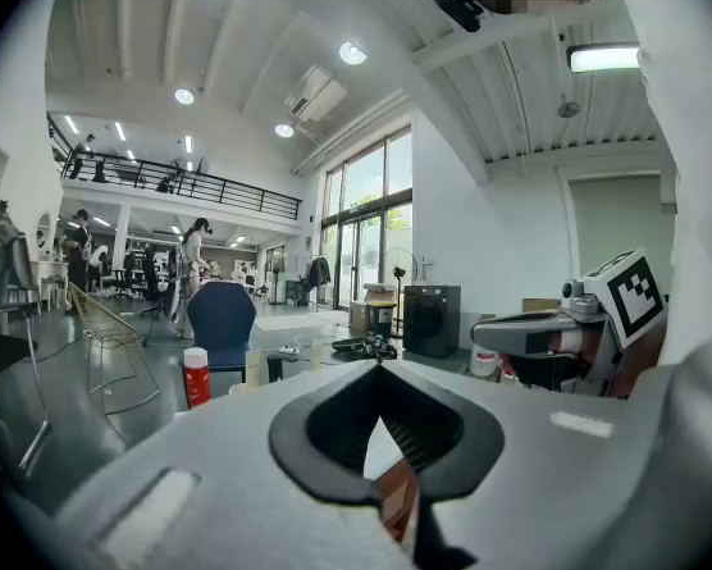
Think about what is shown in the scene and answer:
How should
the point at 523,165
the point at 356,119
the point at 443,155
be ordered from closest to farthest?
1. the point at 523,165
2. the point at 443,155
3. the point at 356,119

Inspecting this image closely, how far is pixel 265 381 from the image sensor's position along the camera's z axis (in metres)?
1.504

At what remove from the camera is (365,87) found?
10.610 ft

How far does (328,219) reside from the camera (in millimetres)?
5532

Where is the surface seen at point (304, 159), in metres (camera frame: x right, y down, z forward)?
(-1.964, -4.493, 6.066)

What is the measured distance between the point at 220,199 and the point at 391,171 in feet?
16.042

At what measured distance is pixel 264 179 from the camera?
18.195 feet

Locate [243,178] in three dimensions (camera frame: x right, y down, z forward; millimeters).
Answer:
(-3586, -3234, 5113)

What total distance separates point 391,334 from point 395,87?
17.337ft

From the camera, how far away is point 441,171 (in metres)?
2.726

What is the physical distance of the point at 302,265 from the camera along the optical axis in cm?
610.1

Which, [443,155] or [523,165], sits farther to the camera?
[443,155]

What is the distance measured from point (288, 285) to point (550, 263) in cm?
625.9

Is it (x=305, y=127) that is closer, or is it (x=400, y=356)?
(x=400, y=356)

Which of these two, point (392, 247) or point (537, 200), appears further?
point (392, 247)

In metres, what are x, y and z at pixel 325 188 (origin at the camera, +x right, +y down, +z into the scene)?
(-1.016, -3.086, 5.761)

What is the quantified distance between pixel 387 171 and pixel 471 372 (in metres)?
4.243

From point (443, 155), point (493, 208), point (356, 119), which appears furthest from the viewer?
point (356, 119)

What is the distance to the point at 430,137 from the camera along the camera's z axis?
2811 mm

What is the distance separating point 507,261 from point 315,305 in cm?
498.3

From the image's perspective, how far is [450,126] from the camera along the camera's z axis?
51.85 inches

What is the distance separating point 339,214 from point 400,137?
2528 millimetres

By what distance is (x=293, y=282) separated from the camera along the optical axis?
5.975m
